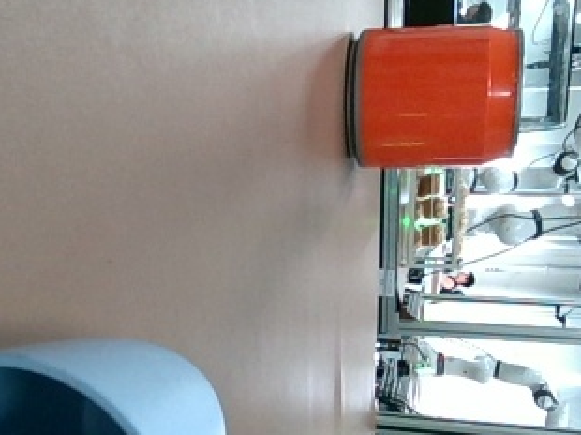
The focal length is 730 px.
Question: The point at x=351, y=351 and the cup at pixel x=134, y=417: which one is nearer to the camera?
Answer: the cup at pixel x=134, y=417

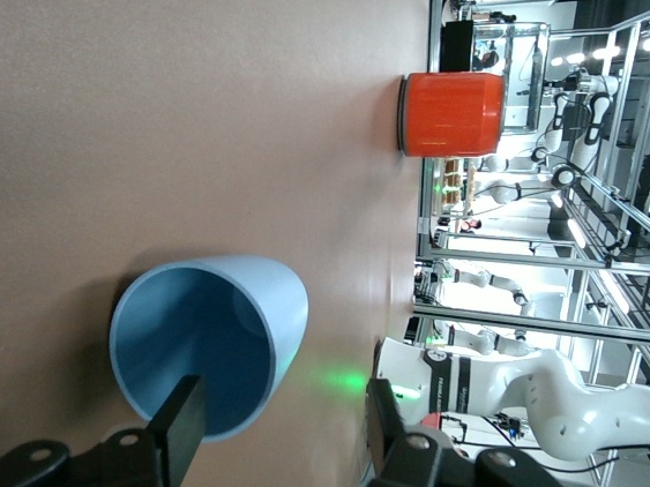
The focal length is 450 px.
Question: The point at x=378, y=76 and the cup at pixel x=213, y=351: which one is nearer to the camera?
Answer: the cup at pixel x=213, y=351

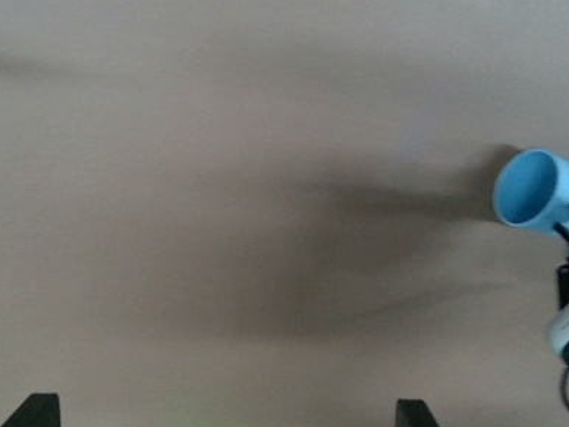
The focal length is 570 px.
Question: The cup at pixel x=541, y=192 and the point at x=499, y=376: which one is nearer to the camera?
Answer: the cup at pixel x=541, y=192

